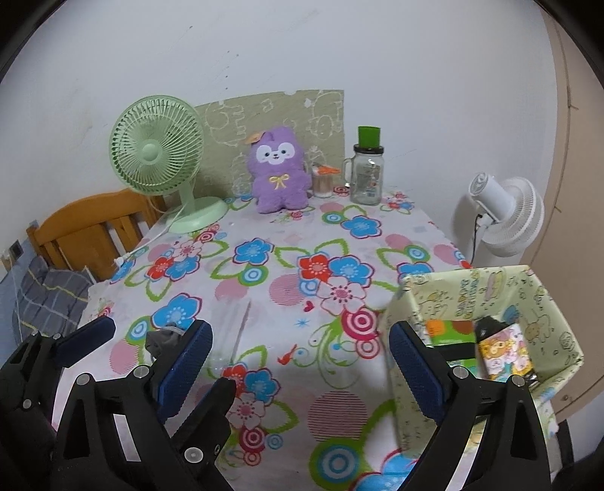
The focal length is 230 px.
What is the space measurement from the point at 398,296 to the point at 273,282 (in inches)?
7.76

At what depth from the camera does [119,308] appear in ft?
1.02

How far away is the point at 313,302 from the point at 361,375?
0.12 metres

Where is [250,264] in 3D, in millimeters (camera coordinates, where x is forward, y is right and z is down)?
(383, -84, 10)

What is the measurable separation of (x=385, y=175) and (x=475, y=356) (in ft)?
1.95

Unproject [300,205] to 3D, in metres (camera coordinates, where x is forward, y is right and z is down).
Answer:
(0.527, 0.000, -0.123)

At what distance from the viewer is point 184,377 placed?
0.246 ft

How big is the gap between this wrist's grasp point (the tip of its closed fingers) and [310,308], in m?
0.17

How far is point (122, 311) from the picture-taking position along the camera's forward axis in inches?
11.98

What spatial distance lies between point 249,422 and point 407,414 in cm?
14.7

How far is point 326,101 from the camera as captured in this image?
501 millimetres

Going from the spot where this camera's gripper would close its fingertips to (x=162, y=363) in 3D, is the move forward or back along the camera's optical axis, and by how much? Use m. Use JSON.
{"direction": "back", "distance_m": 0.058}

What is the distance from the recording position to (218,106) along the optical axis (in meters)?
0.49

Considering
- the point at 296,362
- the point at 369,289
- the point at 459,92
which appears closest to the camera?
the point at 296,362

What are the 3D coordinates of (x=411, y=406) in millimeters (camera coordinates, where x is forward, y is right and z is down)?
(140, 87, 116)

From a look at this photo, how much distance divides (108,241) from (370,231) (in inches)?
35.08

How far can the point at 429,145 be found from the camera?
568 millimetres

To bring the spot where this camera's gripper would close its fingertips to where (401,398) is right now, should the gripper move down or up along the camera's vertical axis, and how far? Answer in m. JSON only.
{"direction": "down", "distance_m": 0.086}

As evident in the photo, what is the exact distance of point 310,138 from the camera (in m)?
0.56

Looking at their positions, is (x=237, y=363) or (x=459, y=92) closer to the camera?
(x=237, y=363)

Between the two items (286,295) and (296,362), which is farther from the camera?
(286,295)

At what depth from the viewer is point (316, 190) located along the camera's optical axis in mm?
577

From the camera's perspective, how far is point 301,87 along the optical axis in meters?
0.48

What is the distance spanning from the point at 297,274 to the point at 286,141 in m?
0.34

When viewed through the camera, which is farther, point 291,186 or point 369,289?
point 291,186

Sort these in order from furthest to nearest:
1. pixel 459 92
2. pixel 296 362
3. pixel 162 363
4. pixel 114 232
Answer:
pixel 114 232
pixel 459 92
pixel 296 362
pixel 162 363

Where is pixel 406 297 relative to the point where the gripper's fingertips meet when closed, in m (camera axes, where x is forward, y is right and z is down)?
(0.049, 0.087, -0.005)
